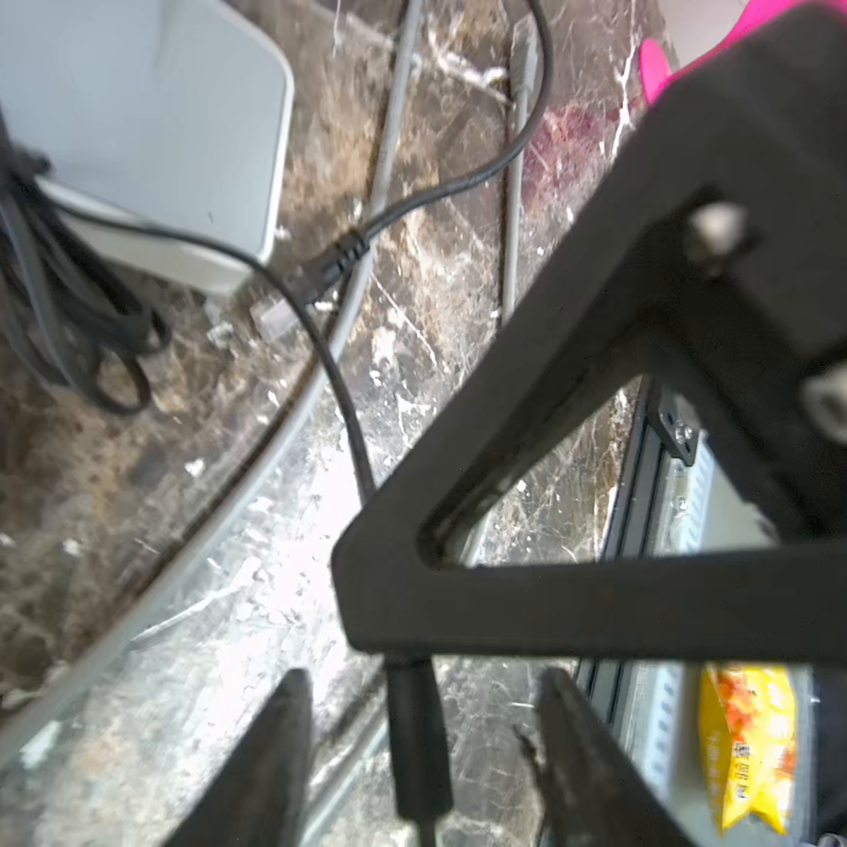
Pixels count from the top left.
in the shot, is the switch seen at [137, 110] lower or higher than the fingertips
higher
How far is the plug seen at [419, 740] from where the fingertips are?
32 millimeters
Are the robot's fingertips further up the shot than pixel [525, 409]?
no
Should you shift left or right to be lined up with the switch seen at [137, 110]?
left
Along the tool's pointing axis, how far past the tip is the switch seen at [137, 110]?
76 millimeters
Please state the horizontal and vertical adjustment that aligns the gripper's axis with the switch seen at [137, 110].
69 millimeters left; 100 millimeters up
